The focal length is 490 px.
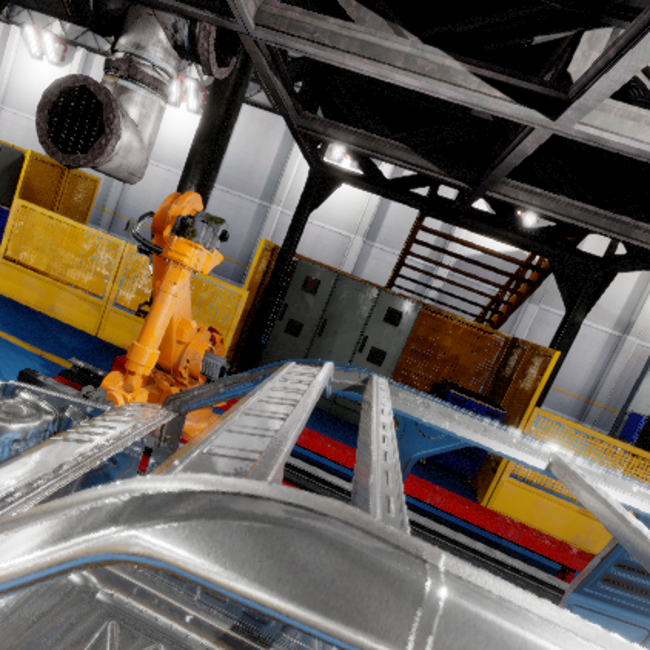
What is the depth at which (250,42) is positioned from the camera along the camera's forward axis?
11.0 feet

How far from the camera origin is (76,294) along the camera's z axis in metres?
7.10

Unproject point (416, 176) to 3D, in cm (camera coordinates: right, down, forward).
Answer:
(122, -205, 705)

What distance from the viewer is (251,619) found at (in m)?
2.24

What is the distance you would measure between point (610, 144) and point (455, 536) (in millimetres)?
3283

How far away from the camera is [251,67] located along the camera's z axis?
25.6 feet

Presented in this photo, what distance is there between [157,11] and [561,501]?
272 inches

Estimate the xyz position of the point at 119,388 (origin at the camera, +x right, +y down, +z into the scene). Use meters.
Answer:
(-1.30, 0.40, 2.95)

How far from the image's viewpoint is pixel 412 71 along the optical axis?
309cm

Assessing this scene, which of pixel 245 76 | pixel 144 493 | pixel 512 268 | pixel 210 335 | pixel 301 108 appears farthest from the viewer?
pixel 512 268

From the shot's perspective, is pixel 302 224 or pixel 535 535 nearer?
pixel 535 535

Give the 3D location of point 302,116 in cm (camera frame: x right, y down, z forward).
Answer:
(-26, -217, 518)

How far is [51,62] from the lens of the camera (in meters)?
23.4

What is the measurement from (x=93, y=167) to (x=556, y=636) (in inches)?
145

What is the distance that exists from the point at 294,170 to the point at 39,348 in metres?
18.6

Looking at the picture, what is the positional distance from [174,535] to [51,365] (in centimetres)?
565

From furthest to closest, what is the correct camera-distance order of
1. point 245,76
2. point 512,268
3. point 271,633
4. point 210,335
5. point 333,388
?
1. point 512,268
2. point 245,76
3. point 210,335
4. point 271,633
5. point 333,388

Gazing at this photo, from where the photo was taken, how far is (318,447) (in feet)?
15.6

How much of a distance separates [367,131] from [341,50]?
2050 millimetres

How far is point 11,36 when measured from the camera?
76.9 feet

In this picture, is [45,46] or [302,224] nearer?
[302,224]

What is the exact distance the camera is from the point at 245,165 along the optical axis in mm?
23054

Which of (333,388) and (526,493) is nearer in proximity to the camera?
(333,388)
